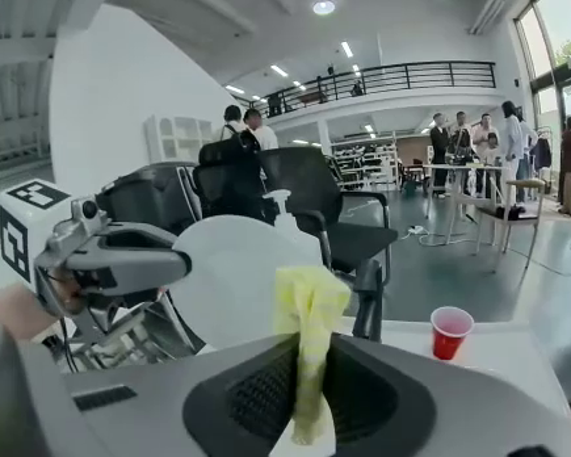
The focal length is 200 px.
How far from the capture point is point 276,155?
112.4 cm

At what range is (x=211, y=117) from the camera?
3058mm

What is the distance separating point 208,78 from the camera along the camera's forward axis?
299.0 centimetres

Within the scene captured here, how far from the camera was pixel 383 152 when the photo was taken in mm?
4774

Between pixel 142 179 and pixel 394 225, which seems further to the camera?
pixel 394 225

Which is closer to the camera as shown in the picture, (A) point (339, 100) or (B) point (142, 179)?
(B) point (142, 179)

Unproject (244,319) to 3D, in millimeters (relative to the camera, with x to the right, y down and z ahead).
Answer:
(-37, 79, 164)

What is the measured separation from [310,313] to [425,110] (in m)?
6.266

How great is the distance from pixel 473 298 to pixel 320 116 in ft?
18.573

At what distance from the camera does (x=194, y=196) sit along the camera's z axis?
1.454 meters

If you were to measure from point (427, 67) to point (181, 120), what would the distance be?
5.799m

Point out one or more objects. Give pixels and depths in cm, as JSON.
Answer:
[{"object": "raised plate", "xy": [227, 279], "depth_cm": 16.2}]

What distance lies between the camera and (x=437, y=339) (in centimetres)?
24.2

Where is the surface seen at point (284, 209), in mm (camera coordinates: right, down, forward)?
(-3, -32, 332)

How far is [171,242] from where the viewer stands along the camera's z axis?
0.178 m

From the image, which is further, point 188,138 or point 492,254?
point 188,138

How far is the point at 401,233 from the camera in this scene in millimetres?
2003

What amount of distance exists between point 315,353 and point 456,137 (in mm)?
2455
